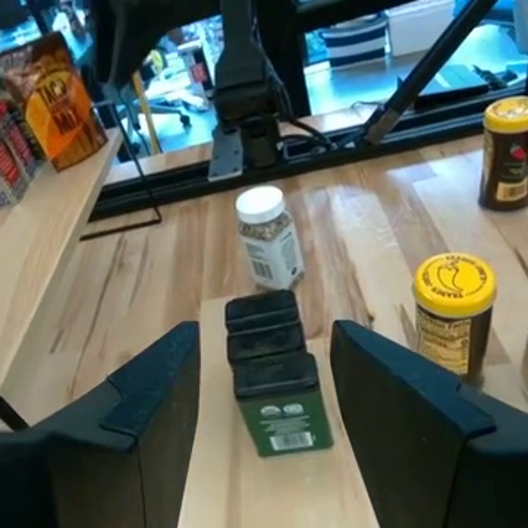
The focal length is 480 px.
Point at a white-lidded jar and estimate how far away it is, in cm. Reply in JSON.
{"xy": [266, 222], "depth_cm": 44.1}
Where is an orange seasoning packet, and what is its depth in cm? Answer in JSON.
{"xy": [34, 66], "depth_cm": 47.7}
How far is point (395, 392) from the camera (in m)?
0.07
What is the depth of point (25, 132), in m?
0.54
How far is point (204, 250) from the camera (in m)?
0.60
